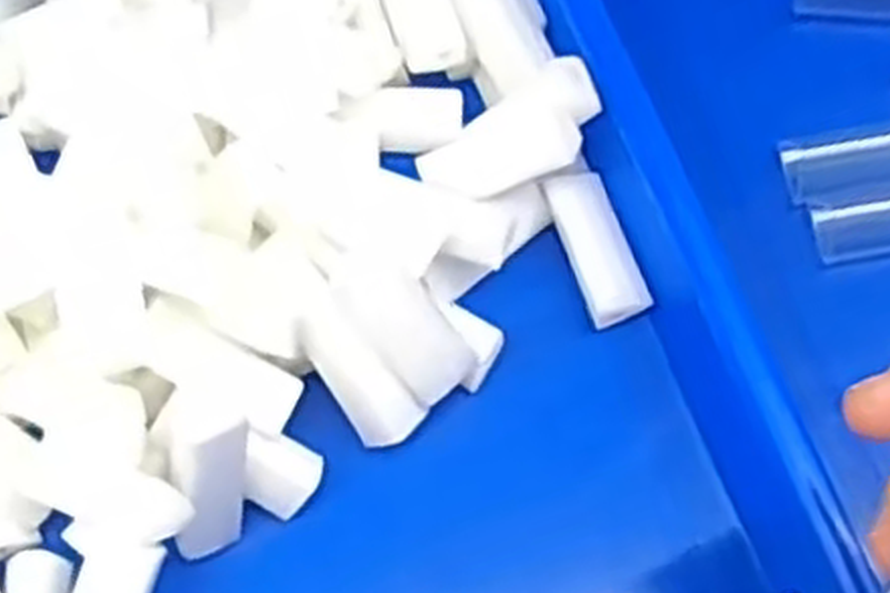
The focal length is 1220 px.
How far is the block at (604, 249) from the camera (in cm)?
36.3
